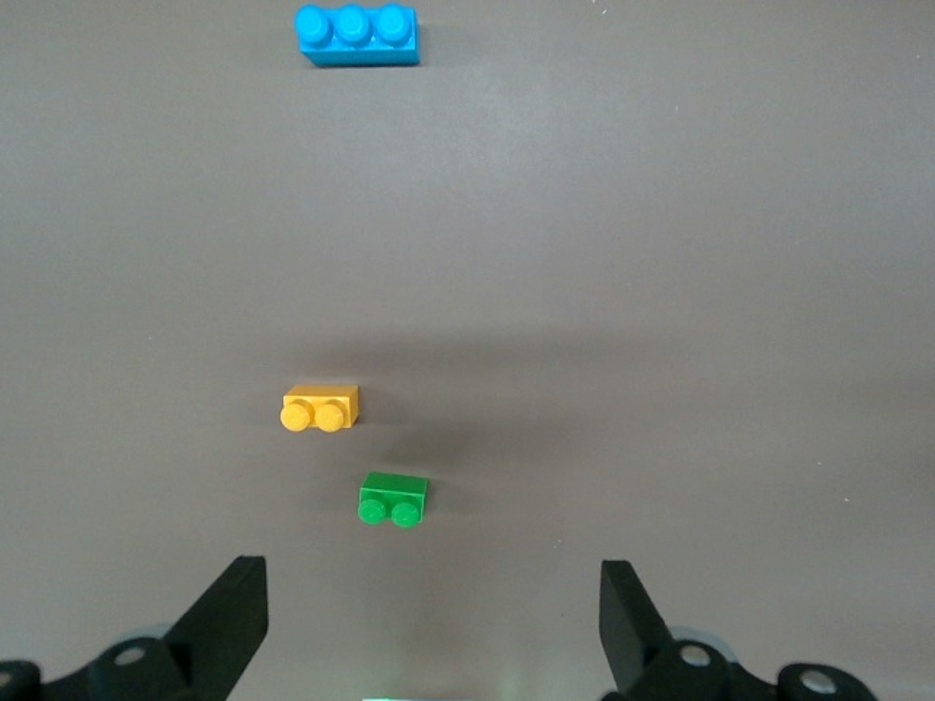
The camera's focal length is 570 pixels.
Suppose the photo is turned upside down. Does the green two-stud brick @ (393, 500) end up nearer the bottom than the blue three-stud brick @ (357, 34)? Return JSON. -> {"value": "no"}
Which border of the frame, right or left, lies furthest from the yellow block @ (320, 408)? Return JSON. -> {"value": "right"}
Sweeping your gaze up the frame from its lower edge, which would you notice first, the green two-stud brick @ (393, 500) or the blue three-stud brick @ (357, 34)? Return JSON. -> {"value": "the green two-stud brick"}
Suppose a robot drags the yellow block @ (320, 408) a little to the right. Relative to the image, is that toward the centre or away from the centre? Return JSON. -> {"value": "toward the centre"}
